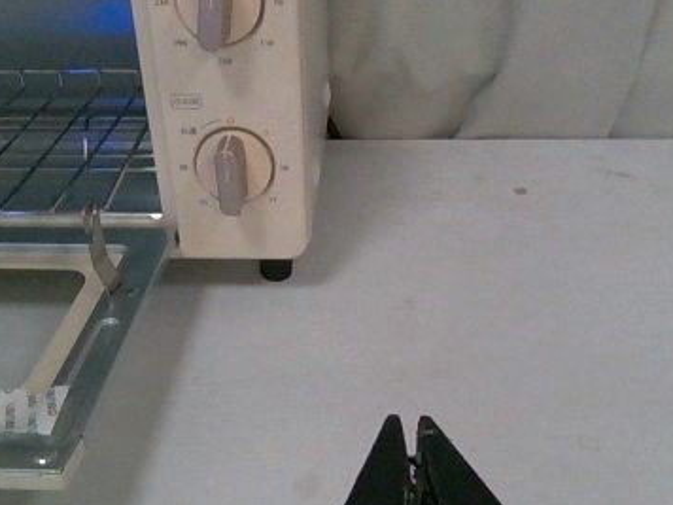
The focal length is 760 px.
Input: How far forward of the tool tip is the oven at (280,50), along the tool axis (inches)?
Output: 9.6 in
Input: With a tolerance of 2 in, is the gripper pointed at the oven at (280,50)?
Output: yes
